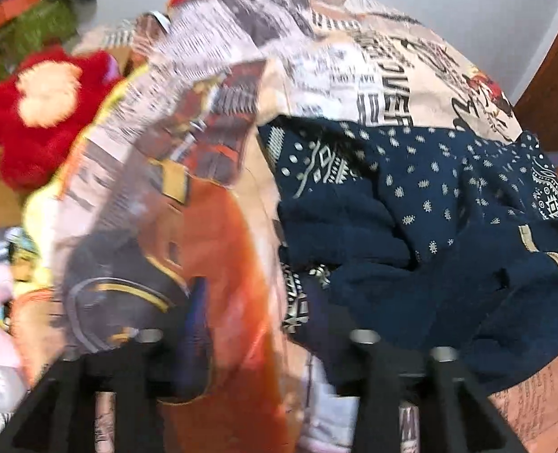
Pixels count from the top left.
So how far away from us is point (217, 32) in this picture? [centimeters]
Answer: approximately 39.0 centimeters
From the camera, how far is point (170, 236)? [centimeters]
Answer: approximately 20.9 centimeters
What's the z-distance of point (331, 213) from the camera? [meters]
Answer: approximately 0.248 meters
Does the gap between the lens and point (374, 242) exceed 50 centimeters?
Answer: no
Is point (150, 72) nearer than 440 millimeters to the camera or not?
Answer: yes
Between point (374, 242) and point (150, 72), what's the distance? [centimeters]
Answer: approximately 36.5 centimeters
